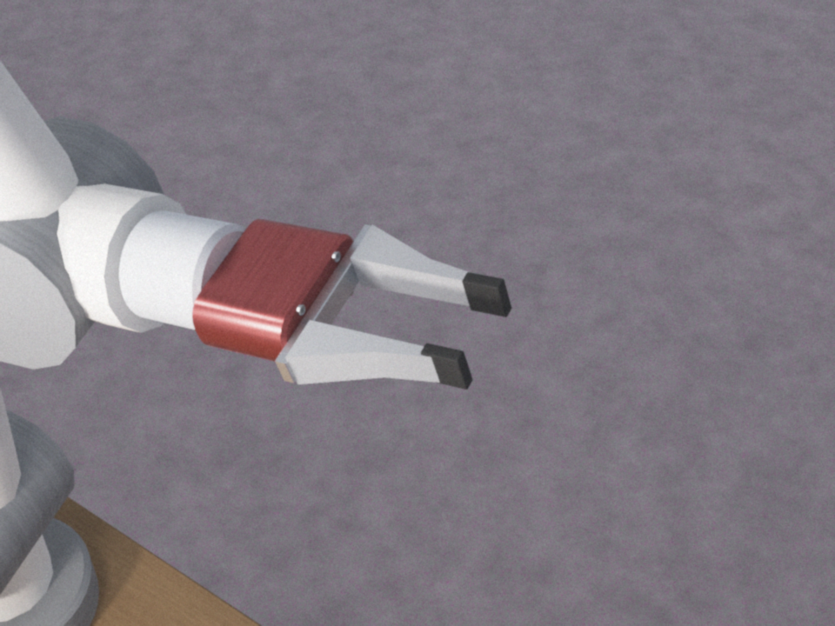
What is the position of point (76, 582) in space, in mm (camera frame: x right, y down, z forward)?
(-227, 179, 879)

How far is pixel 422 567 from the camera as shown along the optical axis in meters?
2.046

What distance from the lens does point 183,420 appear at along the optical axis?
2.284 metres

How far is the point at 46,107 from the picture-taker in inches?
117.94

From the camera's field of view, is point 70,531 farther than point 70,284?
Yes

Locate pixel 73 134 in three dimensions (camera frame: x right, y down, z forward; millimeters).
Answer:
(-177, -92, 679)

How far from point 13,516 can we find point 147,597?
143mm

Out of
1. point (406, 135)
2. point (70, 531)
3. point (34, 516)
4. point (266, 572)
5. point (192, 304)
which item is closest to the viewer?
point (192, 304)

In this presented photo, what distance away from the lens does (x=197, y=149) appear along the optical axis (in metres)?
2.863

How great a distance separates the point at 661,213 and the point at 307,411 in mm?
860

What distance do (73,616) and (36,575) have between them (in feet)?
0.122

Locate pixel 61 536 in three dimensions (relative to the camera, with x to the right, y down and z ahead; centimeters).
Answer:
(-24.5, 15.3, 90.7)

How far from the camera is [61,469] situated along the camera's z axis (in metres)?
0.841

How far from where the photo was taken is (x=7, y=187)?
62.1cm

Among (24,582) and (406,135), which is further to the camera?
(406,135)

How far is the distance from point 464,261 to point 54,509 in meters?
1.769

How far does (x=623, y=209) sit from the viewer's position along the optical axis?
267.1cm

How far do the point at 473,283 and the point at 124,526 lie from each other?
165.6 cm

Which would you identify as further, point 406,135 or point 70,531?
point 406,135

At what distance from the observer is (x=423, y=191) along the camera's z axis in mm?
2732

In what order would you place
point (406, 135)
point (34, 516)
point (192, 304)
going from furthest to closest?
point (406, 135), point (34, 516), point (192, 304)

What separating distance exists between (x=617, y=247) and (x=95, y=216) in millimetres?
2029

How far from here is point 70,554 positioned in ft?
2.939
